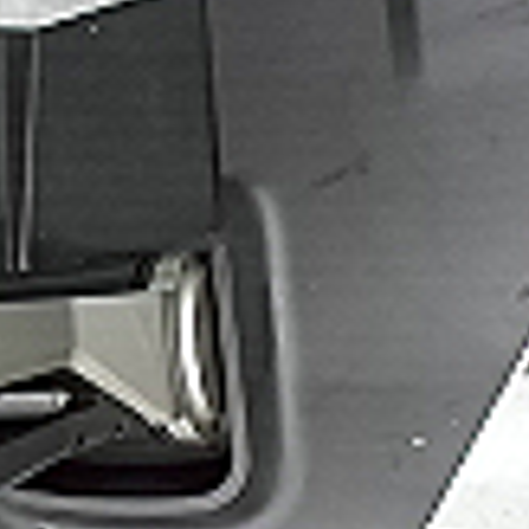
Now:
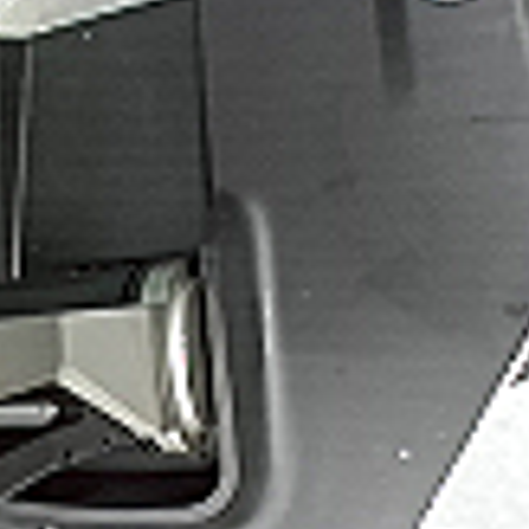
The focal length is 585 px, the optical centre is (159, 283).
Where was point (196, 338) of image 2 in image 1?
[208, 326]
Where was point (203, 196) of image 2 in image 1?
[211, 188]
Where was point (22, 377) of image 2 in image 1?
[35, 359]
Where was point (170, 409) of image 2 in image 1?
[183, 397]
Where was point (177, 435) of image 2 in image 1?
[189, 423]
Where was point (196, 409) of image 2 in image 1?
[209, 398]
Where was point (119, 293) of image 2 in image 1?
[130, 280]
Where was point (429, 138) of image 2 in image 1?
[439, 125]
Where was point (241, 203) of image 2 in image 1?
[250, 191]
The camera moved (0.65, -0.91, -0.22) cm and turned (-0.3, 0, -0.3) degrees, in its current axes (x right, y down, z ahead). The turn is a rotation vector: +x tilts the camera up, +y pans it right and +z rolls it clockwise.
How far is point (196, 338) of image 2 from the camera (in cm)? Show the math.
In image 1: (208, 326)
Lens distortion: small
Without the rotation = (208, 326) rotated by (0.3, 0, 0.3) degrees = (208, 323)
Disparity in y = 323 - 338 = -15 px
Pixels from centre = 323 - 283 = 40 px
Depth = (focal length * move down - pixels from centre * move ahead) / disparity = (585 * (-0.91) - 40 * (-0.22)) / (-15) = (-532.35 - (-8.8)) / (-15) = -523.55 / (-15) = 34.9 cm
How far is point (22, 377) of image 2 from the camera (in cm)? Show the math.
In image 1: (35, 359)
Lens distortion: small
Without the rotation = (35, 359) rotated by (0.3, 0, 0.3) degrees = (35, 355)
Disparity in y = 355 - 377 = -22 px
Pixels from centre = 355 - 283 = 72 px
Depth = (focal length * move down - pixels from centre * move ahead) / disparity = (585 * (-0.91) - 72 * (-0.22)) / (-22) = (-532.35 - (-15.84)) / (-22) = -516.51 / (-22) = 23.5 cm
